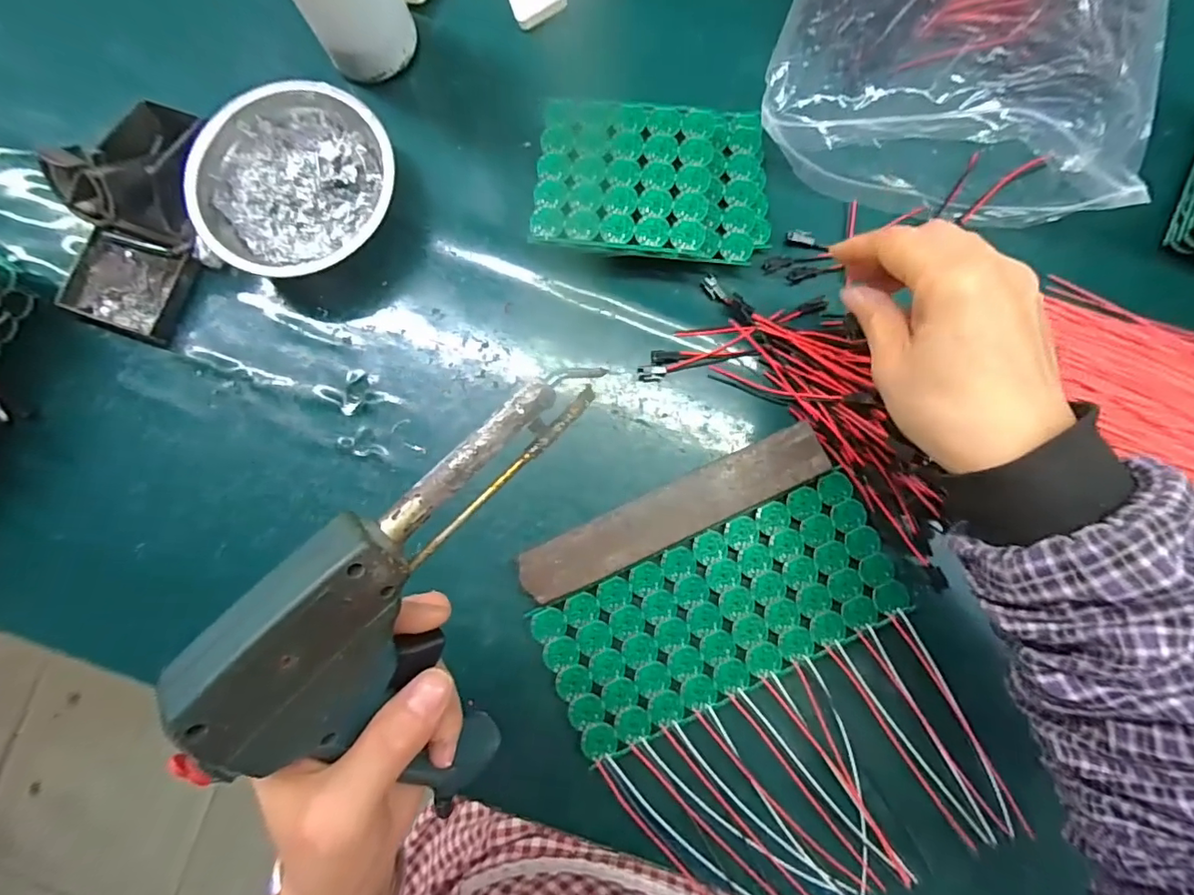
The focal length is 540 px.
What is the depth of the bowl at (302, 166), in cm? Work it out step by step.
Opposite edges: (183, 178), (395, 178)
Real size ~ 13.9 cm
Apparent size = 395 - 183 = 212 px
Depth = focal length * real size / apparent size = 540 * 13.9 / 212 = 35.4 cm
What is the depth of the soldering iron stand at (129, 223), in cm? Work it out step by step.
Opposite edges: (146, 100), (146, 342)
Real size ~ 15.0 cm
Apparent size = 342 - 100 = 242 px
Depth = focal length * real size / apparent size = 540 * 15.0 / 242 = 33.5 cm
